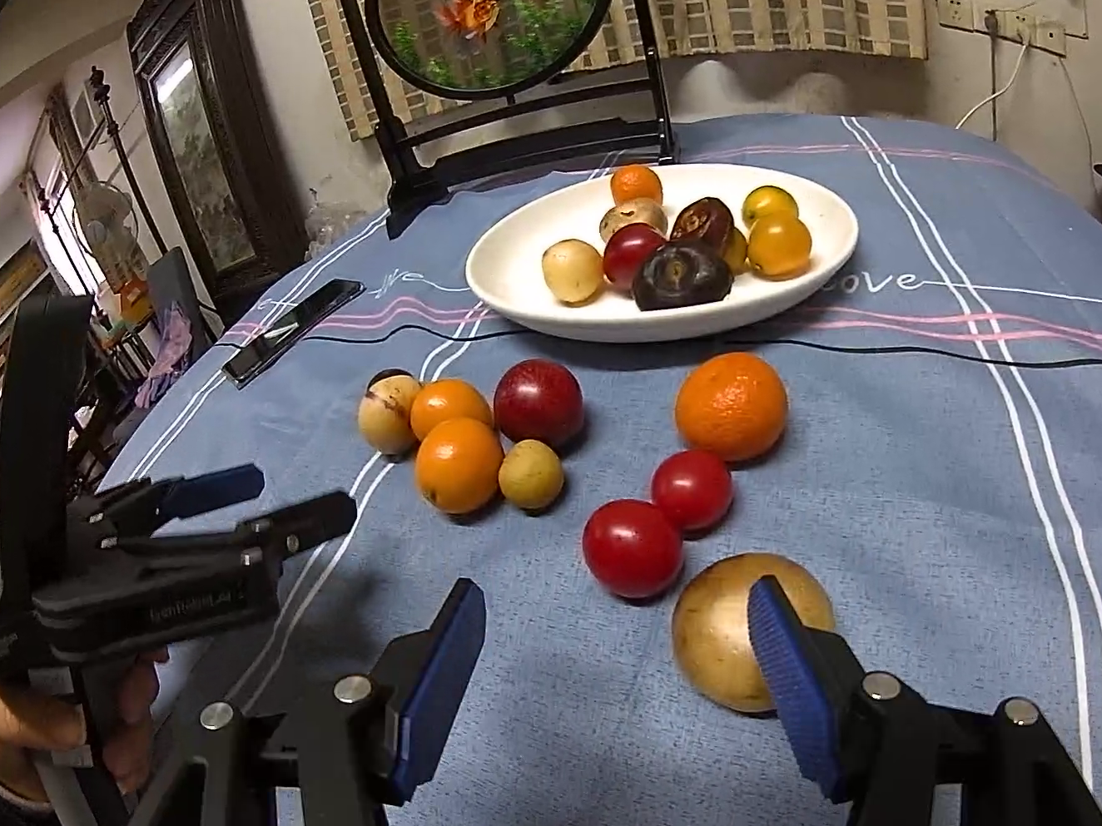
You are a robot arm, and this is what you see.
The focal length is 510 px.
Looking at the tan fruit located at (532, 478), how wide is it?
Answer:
2.5 cm
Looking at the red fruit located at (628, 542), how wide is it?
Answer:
3.3 cm
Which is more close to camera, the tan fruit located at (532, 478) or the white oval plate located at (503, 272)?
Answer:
the tan fruit
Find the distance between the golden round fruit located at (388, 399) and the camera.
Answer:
22.6 cm
